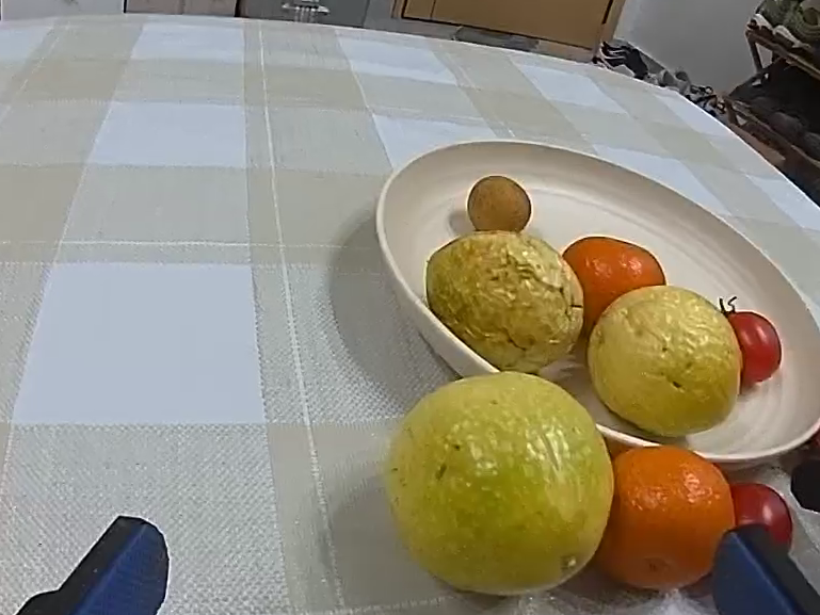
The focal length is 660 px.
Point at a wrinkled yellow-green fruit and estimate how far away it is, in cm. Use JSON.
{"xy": [499, 485], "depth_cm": 15.6}
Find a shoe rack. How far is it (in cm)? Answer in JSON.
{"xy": [766, 43], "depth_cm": 202.1}
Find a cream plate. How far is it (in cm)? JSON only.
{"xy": [582, 196], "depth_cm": 38.9}
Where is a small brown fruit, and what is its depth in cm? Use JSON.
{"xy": [499, 206], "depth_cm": 32.3}
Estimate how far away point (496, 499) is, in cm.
15.6
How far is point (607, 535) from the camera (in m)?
0.187
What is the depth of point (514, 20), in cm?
325.6
